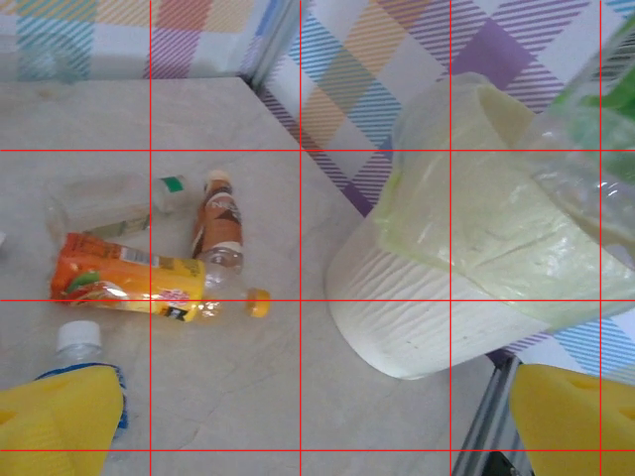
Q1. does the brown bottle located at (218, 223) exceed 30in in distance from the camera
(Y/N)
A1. N

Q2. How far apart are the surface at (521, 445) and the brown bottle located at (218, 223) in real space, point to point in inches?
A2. 20.3

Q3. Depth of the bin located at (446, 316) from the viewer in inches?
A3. 15.2

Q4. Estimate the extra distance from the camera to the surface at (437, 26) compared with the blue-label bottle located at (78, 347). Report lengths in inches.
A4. 11.7

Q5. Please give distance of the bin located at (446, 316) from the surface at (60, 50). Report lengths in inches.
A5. 22.3

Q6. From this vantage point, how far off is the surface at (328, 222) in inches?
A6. 25.0

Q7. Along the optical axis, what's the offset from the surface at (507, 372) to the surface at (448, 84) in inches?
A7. -9.1

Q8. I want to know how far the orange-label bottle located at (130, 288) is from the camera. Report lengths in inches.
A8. 13.5

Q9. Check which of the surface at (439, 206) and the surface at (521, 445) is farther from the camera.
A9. surface at (521, 445)

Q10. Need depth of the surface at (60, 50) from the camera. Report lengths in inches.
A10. 19.4

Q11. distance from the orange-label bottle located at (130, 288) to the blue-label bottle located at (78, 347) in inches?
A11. 2.5

